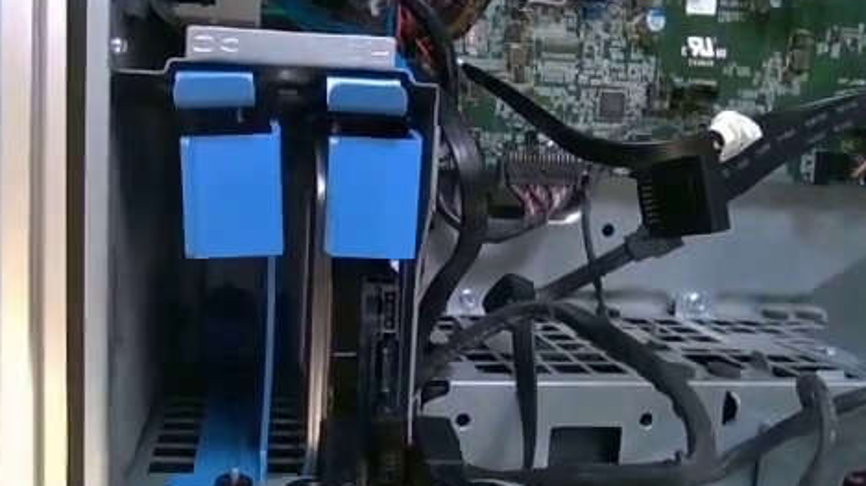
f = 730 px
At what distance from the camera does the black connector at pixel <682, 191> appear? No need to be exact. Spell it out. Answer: five inches
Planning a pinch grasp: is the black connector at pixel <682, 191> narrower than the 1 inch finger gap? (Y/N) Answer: Y
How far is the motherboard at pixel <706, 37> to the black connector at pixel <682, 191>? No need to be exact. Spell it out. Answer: eight inches
